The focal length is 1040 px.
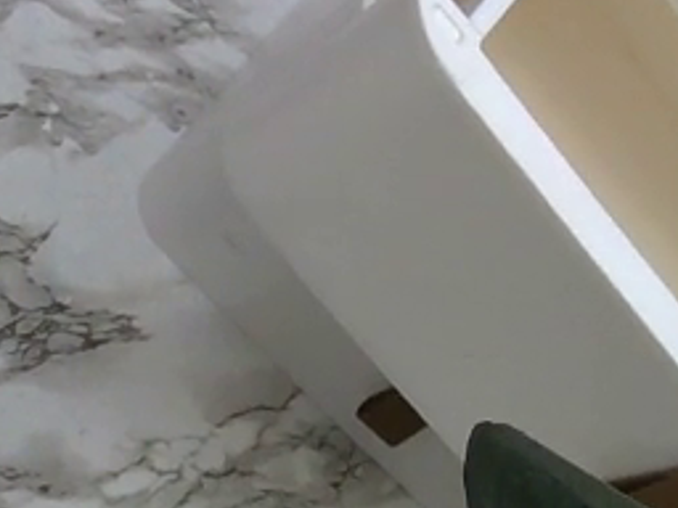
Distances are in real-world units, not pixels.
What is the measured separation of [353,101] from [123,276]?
211 millimetres

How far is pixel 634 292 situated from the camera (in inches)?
9.04

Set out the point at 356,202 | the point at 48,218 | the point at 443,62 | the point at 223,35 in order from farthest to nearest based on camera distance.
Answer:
the point at 223,35 > the point at 48,218 > the point at 356,202 > the point at 443,62

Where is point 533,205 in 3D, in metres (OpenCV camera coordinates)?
(0.040, -0.010, 0.224)

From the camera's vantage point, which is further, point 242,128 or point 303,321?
point 303,321

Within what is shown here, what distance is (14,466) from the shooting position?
362mm

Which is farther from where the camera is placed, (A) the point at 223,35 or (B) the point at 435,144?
(A) the point at 223,35

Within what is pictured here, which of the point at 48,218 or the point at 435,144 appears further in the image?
the point at 48,218

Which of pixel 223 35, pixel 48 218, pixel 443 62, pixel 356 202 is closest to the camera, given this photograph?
pixel 443 62

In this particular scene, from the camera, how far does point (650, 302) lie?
0.232 meters

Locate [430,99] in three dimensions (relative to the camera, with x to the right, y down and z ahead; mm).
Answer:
(18, -32, 221)

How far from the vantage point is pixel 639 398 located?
24.1 cm

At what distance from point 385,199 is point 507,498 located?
120 mm

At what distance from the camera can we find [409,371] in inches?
10.81

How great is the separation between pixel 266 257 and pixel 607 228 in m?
0.197

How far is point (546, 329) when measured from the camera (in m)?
0.242

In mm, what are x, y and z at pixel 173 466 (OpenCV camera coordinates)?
(-65, 84, 402)

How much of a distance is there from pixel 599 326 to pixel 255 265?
201 millimetres

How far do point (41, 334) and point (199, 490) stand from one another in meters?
0.089

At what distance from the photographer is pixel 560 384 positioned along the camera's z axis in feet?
0.820

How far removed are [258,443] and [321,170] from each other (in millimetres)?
210

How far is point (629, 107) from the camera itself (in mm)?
370

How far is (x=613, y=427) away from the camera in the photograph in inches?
9.83
